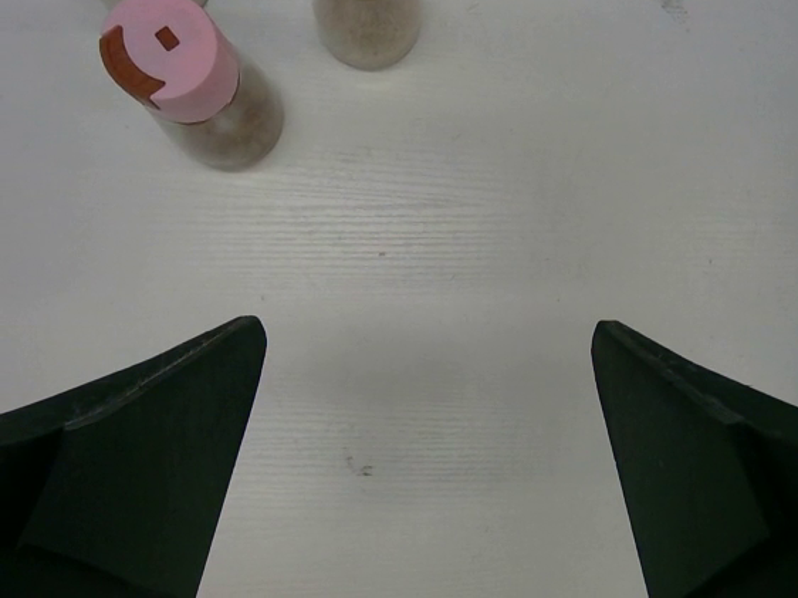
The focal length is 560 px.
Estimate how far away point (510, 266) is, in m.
0.344
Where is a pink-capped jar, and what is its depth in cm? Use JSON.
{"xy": [168, 57], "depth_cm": 22.2}
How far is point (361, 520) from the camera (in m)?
0.329
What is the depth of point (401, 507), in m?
0.332
